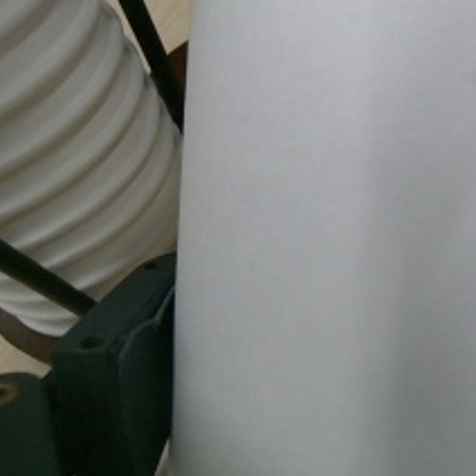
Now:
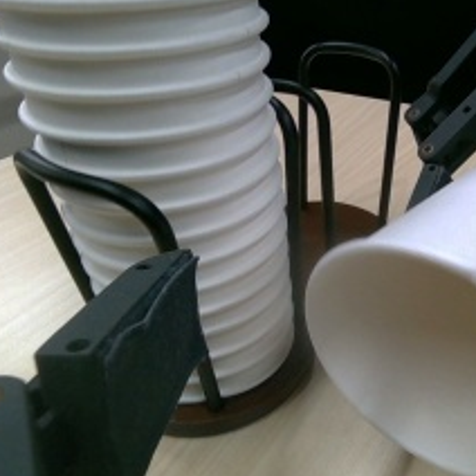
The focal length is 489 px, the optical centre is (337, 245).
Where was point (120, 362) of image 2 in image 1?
on the gripper
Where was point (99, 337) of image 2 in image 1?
on the gripper
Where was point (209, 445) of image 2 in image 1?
hidden
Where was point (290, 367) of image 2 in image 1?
hidden
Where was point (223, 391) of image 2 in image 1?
hidden
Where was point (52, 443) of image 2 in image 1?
on the gripper
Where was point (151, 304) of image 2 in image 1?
on the gripper
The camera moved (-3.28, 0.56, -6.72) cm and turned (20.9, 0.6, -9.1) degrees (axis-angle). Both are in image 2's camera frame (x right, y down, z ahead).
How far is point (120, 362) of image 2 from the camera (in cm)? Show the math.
Match in image 1: it moves with the camera, so can't triangulate
Estimated depth ≈ 6.5 cm
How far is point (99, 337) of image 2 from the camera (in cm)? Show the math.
Match in image 1: it moves with the camera, so can't triangulate
Estimated depth ≈ 6.4 cm
